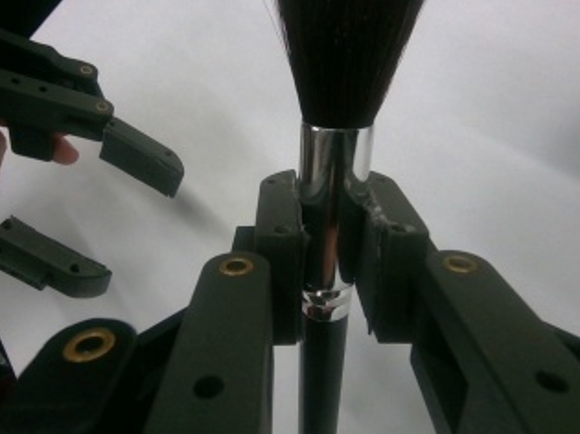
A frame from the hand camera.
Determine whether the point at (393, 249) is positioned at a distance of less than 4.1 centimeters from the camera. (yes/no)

No

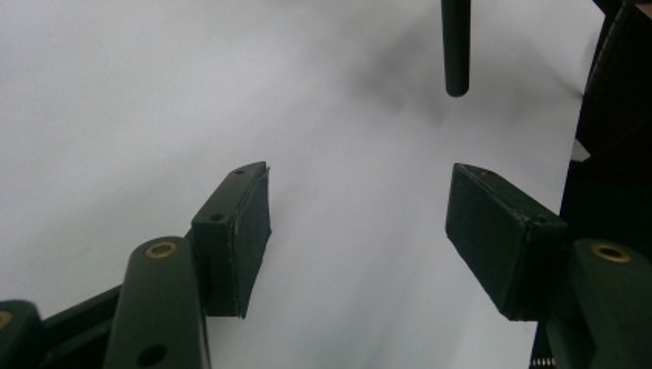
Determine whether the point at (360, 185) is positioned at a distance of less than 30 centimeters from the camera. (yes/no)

Yes

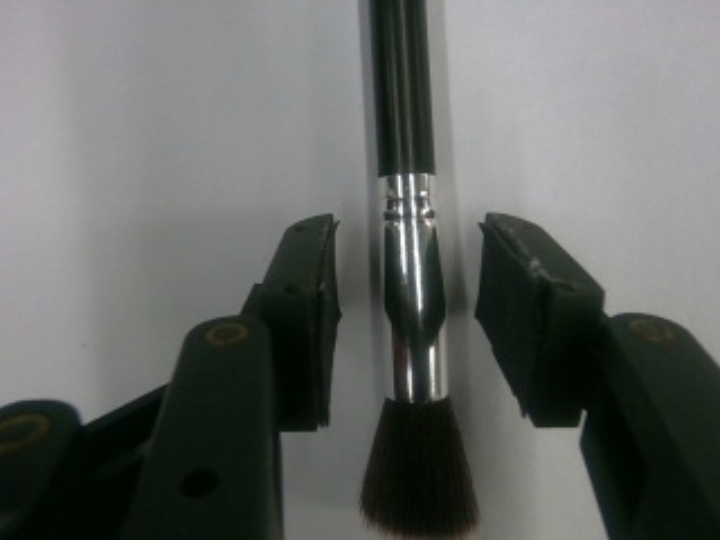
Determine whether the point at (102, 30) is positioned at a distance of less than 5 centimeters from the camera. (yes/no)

No

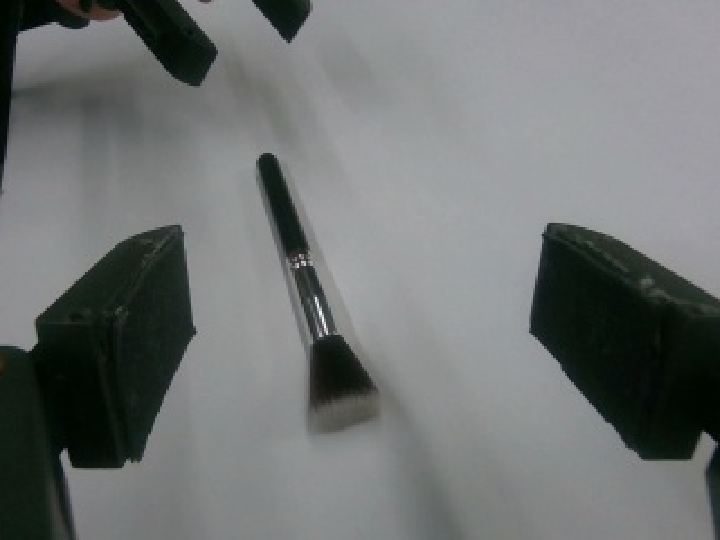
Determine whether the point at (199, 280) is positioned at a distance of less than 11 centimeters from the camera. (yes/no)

No

